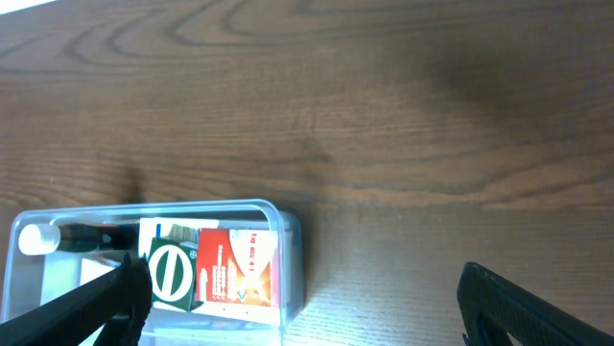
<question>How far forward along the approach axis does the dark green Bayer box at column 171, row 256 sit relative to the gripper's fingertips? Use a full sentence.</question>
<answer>To be level with the dark green Bayer box, the gripper must still advance 0.183 m.</answer>
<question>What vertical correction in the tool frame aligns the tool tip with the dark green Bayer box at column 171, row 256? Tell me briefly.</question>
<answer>Move 0.141 m down.</answer>
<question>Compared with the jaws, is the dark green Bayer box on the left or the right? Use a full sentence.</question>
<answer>In this image, the dark green Bayer box sits on the gripper's left.</answer>
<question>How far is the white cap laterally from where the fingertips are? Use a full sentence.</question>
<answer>Relative to the jaws, the side-to-side position of the white cap is 0.260 m to the left.</answer>
